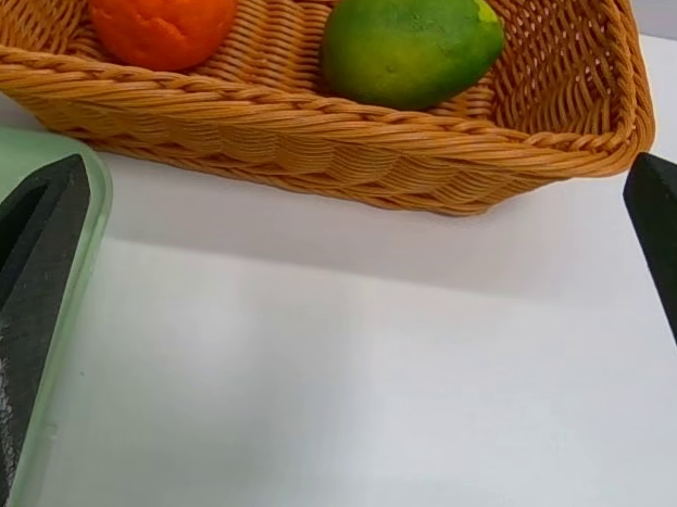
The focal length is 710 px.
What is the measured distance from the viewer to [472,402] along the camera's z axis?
30.8 cm

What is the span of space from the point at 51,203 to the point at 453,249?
0.882 ft

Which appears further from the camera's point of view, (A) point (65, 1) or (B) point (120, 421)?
(A) point (65, 1)

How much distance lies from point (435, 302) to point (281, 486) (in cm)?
11.1

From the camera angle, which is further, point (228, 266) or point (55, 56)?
point (228, 266)

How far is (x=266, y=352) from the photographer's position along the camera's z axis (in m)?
0.302

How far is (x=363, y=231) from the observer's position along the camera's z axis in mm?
348

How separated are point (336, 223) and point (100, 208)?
0.368 feet

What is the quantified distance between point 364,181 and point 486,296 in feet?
0.260

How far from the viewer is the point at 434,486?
11.19 inches

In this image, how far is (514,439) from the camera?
0.302 meters

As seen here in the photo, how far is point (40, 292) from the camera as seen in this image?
98 millimetres

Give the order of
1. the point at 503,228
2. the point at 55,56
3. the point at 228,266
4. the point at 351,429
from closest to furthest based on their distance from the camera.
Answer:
the point at 55,56
the point at 351,429
the point at 228,266
the point at 503,228

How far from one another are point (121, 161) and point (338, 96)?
0.113m

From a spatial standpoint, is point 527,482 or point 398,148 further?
point 527,482

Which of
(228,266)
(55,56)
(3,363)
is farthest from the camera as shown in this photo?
(228,266)

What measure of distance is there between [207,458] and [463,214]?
16.8 centimetres

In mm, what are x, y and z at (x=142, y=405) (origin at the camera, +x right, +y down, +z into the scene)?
(-78, 60, 279)

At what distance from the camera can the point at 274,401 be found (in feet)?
0.954

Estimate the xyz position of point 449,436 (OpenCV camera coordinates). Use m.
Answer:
(0.045, 0.075, 0.297)

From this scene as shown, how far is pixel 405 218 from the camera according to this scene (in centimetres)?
35.8

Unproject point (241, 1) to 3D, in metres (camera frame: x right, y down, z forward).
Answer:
(-0.056, -0.144, 0.395)

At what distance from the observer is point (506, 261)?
0.354 m
